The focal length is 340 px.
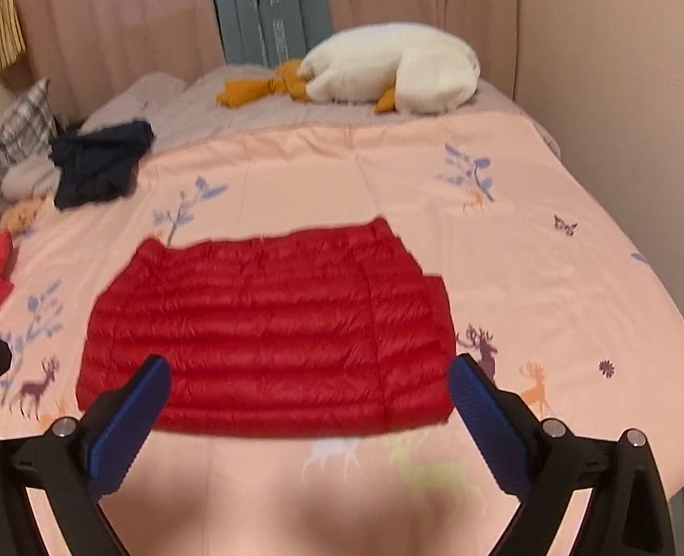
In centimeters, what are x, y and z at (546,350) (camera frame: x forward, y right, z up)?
(37.1, 26.3, -9.4)

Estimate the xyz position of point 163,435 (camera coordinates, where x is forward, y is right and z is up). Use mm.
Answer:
(320, -198, -184)

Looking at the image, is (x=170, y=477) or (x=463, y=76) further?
(x=463, y=76)

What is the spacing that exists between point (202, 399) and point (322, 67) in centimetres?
84.5

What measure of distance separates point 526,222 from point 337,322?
1.356 feet

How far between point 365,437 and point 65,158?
94.1 cm

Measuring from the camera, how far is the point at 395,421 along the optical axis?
30.5cm

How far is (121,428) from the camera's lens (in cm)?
7.2

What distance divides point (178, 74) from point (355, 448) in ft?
5.184

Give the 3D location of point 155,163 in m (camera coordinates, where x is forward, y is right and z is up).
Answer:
(0.723, -0.462, 0.285)

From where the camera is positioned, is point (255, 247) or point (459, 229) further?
point (459, 229)

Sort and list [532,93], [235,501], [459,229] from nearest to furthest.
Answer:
[235,501] < [459,229] < [532,93]

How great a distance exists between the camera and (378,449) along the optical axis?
0.314 metres

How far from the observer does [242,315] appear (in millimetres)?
339

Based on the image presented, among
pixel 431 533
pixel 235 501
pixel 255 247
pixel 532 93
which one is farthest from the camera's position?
pixel 532 93

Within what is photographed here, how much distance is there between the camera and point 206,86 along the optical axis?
1.094 m

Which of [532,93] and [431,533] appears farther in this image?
[532,93]

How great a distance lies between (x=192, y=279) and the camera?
36.5 centimetres

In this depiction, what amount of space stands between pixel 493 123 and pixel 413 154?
24.4 cm

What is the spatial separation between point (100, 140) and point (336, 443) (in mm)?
863

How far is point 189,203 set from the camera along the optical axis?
660 millimetres

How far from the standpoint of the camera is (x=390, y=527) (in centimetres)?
25.5

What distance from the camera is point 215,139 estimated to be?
0.721 m
